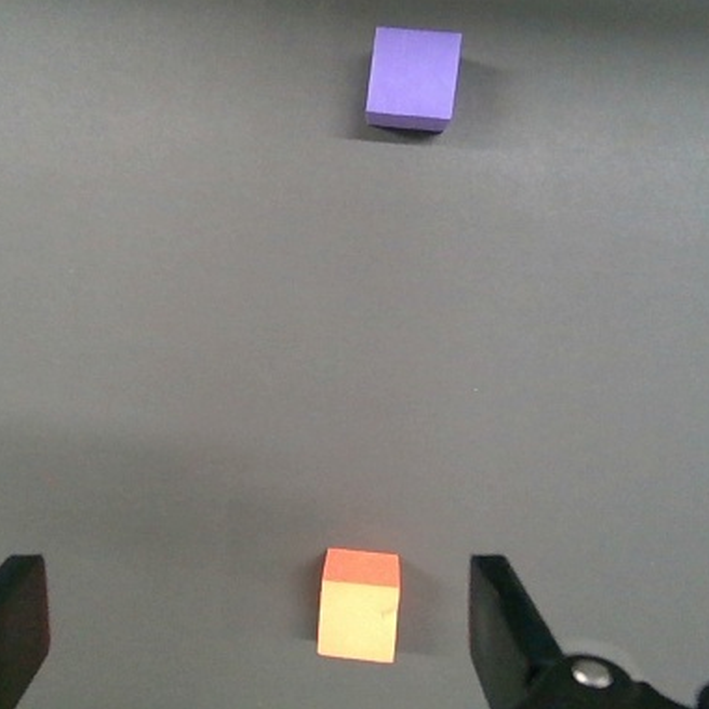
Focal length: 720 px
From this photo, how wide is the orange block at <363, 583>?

About 6.1 cm.

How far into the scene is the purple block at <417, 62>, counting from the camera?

About 51.4 cm.

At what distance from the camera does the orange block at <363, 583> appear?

About 56.1 cm.

